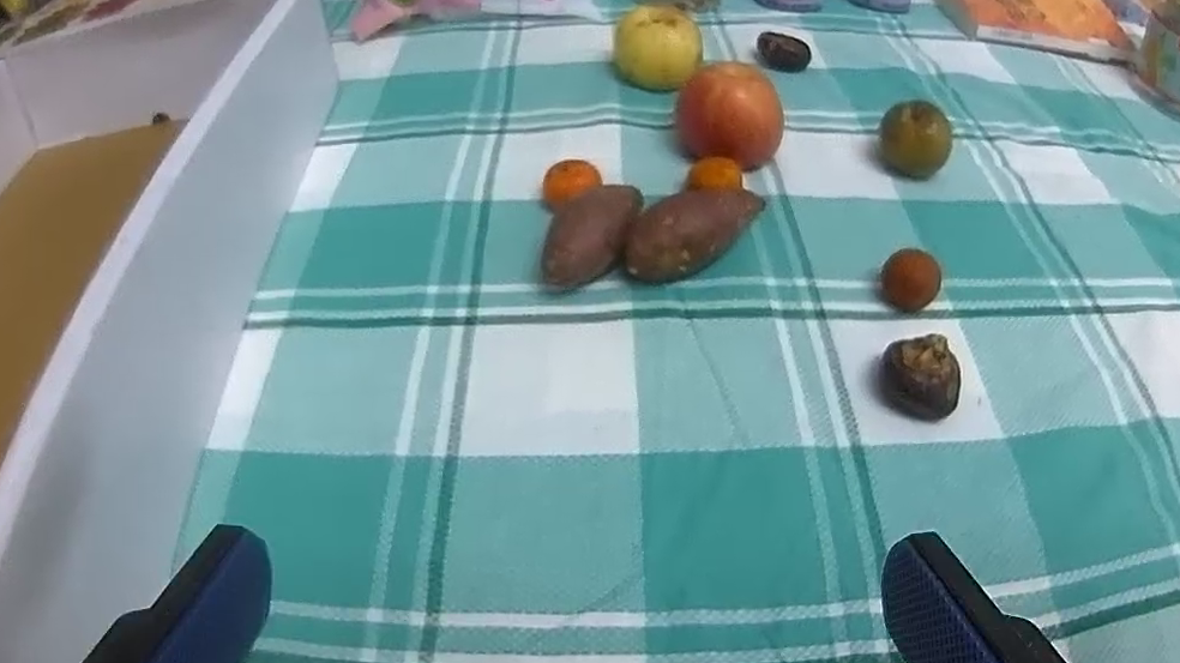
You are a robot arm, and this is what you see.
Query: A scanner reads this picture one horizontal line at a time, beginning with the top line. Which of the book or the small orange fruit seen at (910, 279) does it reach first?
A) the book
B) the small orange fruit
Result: A
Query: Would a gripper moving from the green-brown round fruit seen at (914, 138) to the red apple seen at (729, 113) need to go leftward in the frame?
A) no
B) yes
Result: B
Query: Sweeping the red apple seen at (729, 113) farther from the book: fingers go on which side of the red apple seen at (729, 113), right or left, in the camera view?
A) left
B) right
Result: B
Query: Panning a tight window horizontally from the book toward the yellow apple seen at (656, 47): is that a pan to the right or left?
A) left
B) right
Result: A
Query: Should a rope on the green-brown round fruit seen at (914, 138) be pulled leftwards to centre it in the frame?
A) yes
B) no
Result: A
